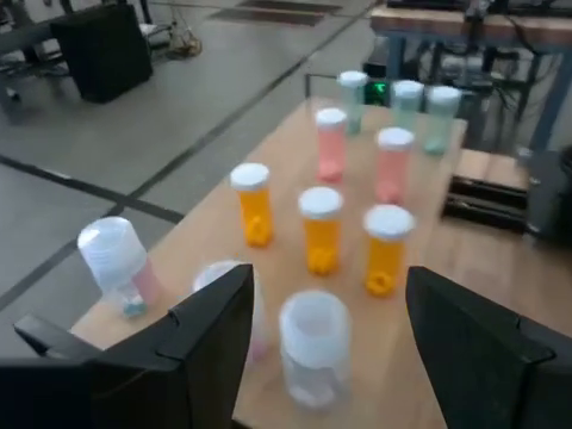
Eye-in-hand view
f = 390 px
Assuming grippers parked at each side edge of the image and the closer one picks things up, will the right gripper pick up the white cap at <389, 221>?
A) no
B) yes
Answer:
B
Seen from the wrist camera, should the robot steer its gripper left or right to approach the pink bottle at <393, 137>?
A) right
B) left
Answer:
A
